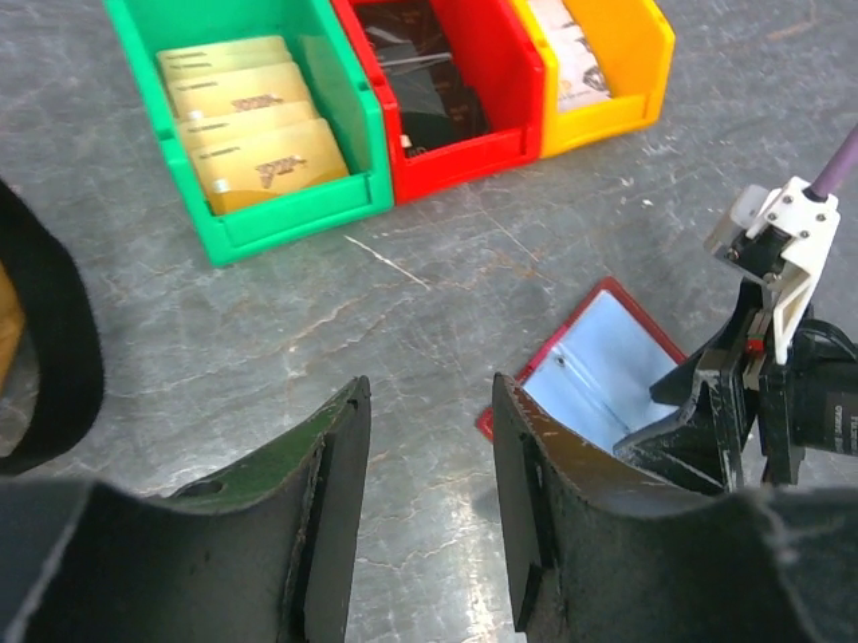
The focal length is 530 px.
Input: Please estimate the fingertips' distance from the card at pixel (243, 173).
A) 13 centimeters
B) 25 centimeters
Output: B) 25 centimeters
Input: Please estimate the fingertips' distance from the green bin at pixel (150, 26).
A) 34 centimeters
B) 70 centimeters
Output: A) 34 centimeters
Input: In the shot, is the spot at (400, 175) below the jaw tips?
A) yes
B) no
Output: B) no
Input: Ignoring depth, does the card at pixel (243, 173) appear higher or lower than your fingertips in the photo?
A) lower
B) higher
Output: B) higher
